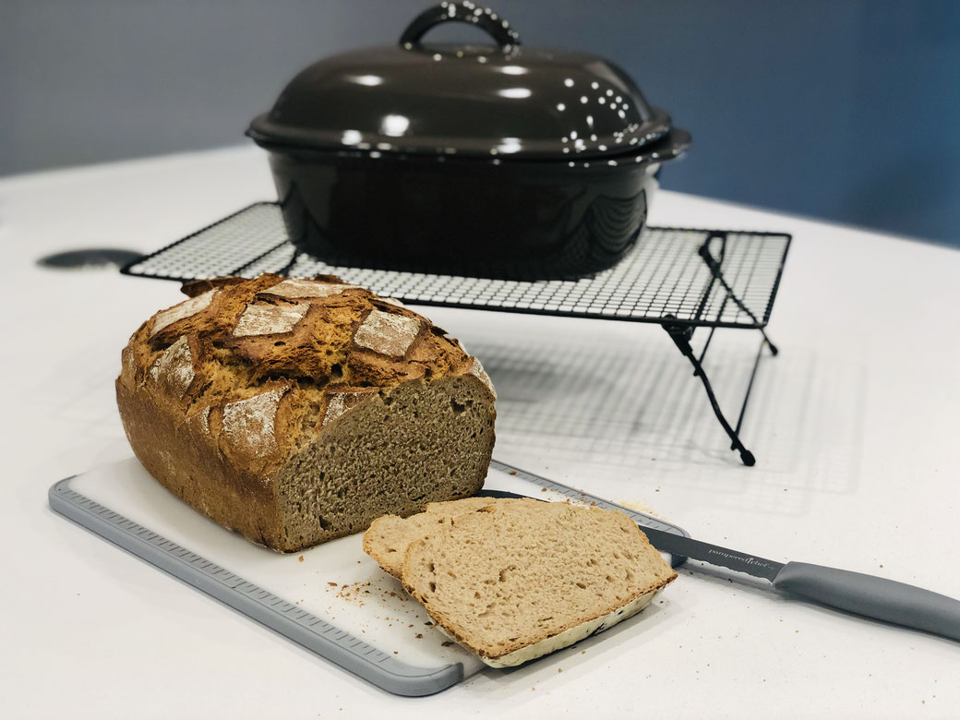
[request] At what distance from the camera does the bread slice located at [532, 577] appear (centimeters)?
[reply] About 73.7 centimeters
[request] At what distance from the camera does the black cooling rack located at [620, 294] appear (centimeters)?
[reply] About 98.9 centimeters
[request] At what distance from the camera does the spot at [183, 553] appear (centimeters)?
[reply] About 79.4 centimeters
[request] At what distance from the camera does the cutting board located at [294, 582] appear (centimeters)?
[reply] About 76.8 centimeters
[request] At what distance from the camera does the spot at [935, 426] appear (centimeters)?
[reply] About 98.9 centimeters
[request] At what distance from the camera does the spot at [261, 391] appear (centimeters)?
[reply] About 80.2 centimeters
